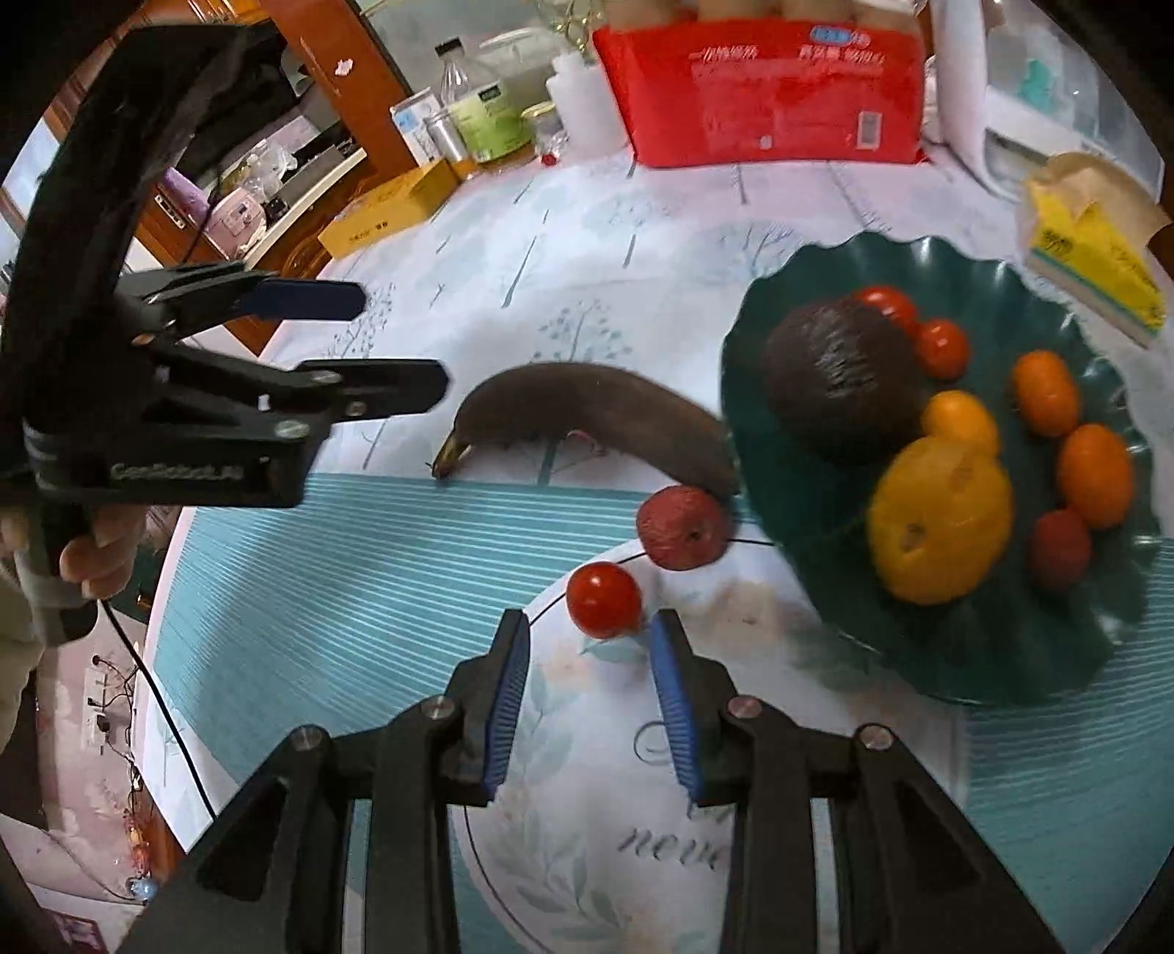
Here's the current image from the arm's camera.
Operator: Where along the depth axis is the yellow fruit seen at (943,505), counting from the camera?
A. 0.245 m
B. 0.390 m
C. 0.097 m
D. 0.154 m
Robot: C. 0.097 m
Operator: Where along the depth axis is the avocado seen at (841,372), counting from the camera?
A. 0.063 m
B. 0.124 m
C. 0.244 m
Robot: B. 0.124 m
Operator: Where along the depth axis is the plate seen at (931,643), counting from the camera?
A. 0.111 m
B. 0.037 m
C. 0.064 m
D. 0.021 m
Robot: A. 0.111 m
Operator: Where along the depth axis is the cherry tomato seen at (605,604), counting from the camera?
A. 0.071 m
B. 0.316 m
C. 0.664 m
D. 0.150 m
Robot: D. 0.150 m
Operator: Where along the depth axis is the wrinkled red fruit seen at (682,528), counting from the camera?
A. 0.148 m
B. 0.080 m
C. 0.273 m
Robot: A. 0.148 m
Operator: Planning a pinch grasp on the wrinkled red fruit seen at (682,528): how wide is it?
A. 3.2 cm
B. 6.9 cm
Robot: A. 3.2 cm
